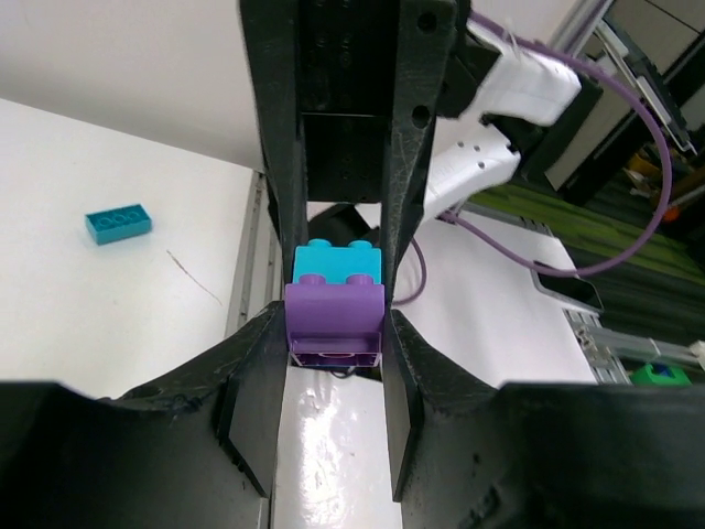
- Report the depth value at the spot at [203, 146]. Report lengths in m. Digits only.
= 0.717
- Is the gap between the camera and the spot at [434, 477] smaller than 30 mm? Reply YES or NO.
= NO
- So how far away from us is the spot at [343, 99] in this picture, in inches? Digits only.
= 7.6
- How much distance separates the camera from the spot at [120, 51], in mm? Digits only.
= 597
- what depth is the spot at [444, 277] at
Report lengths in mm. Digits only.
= 710
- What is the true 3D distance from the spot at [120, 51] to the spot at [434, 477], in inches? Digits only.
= 28.1
